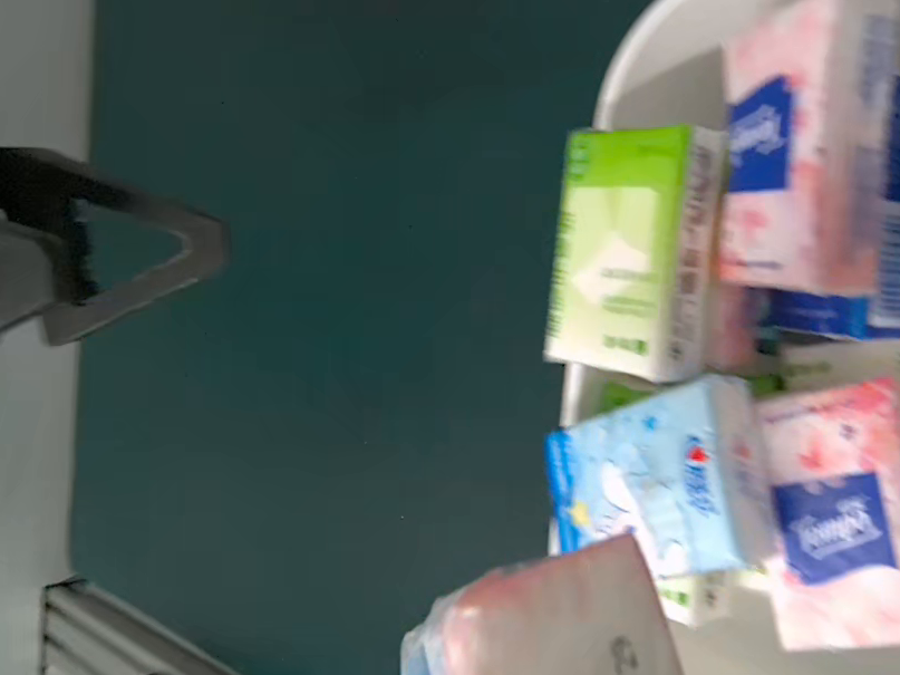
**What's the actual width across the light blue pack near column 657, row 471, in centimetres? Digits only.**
7.3

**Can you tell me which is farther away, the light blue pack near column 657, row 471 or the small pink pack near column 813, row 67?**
light blue pack

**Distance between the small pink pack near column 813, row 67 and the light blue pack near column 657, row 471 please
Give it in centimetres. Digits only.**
11.6

